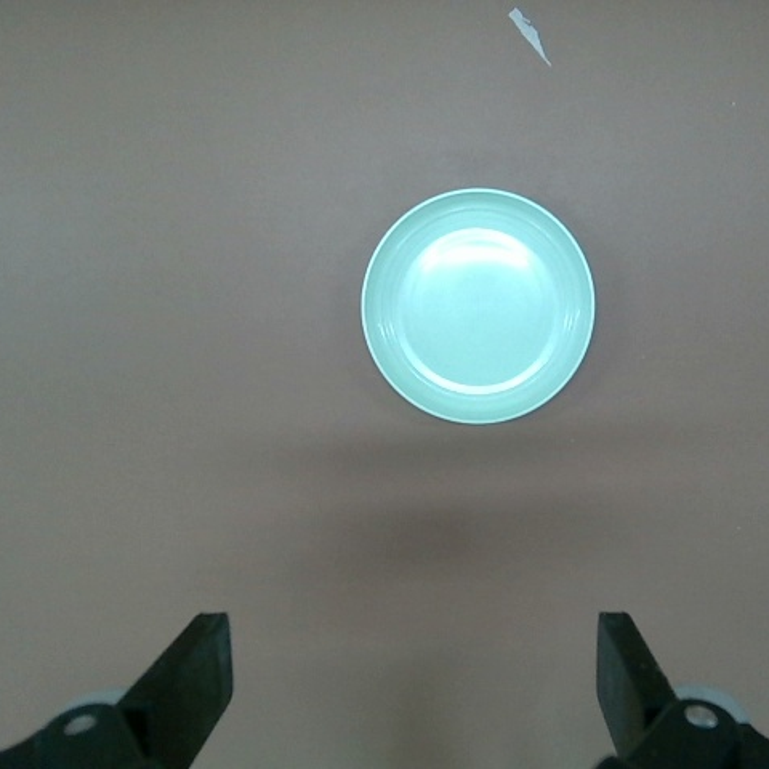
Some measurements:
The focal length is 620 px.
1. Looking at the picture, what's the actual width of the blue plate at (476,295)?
About 19.5 cm.
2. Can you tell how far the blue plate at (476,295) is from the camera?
The blue plate at (476,295) sits about 54.2 cm away.
